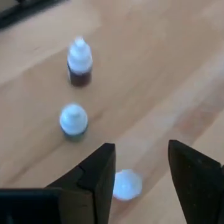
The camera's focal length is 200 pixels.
[request] How far left or right of the fingertips is the upright orange food coloring bottle at <126, 185>?
[reply] 0.3in to the left
[request] Vertically, in the gripper's view, how far is the upright orange food coloring bottle at <126, 185> from the jaws' center line?
[reply] 1.8in down
[request] Approach-axis distance from fingertips to the upright orange food coloring bottle at <126, 185>, please.
[reply] 1.0in
